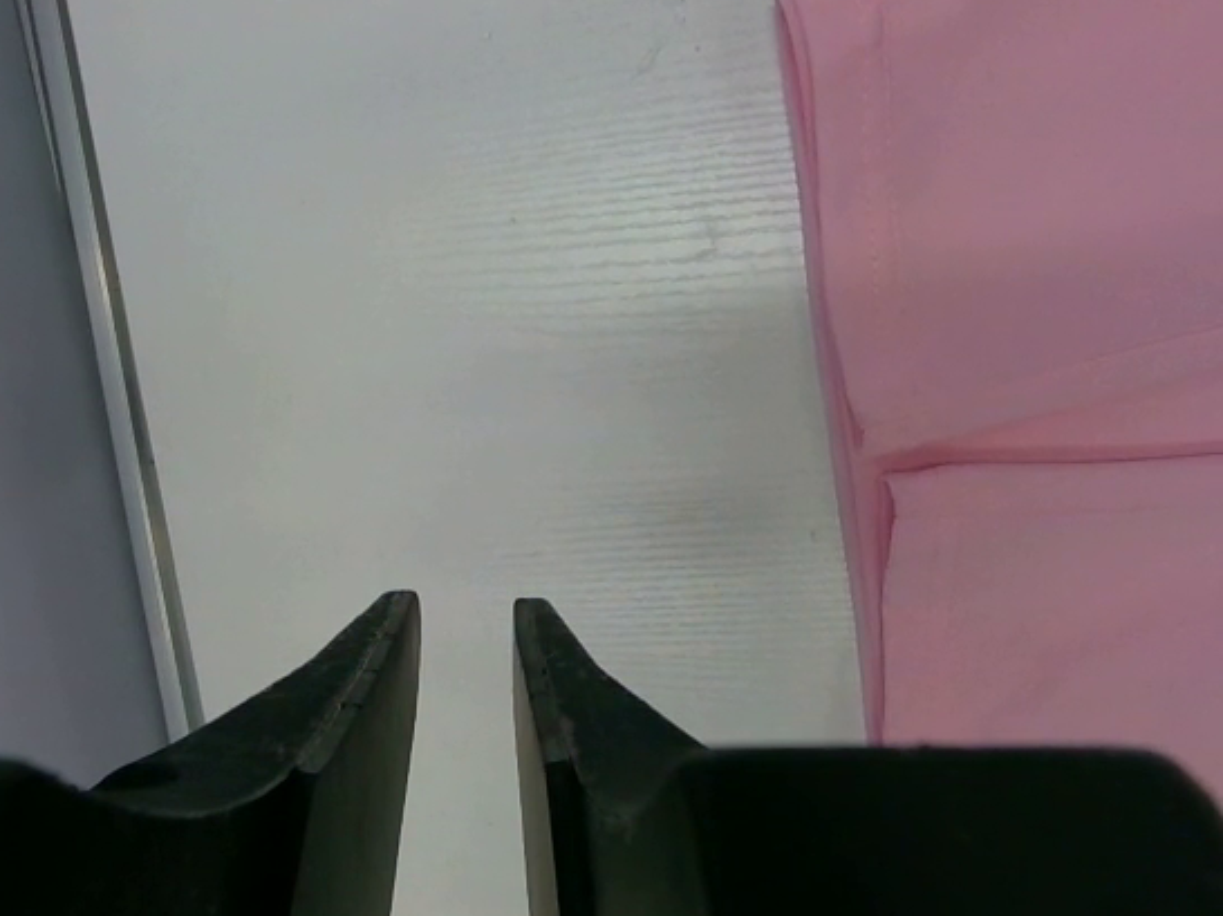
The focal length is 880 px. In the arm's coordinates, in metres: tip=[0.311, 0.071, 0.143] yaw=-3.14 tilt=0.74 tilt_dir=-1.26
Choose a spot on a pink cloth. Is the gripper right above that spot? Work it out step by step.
Pink cloth: at (1006, 122)
Where the gripper would land: (590, 491)
Gap right in the picture: about 0.104 m
Gap up in the picture: about 0.100 m
Picture right, in the arm's axes = (cos(yaw), sin(yaw)) = (cos(-3.14), sin(-3.14)) = (-1.000, -0.002)
Picture up, in the arm's axes = (-sin(yaw), cos(yaw)) = (0.002, -1.000)
Move = gap right * picture right + gap up * picture up = 0.104 * (-1.000, -0.002) + 0.100 * (0.002, -1.000) = (-0.104, -0.100) m
New position = tip + move = (0.311, 0.071) + (-0.104, -0.100) = (0.207, -0.029) m
Distance to move = sqrt((-0.104)^2 + (-0.100)^2) = 0.144 m
Lined up (within 0.02 m)? 0.144 >= 0.02, so no
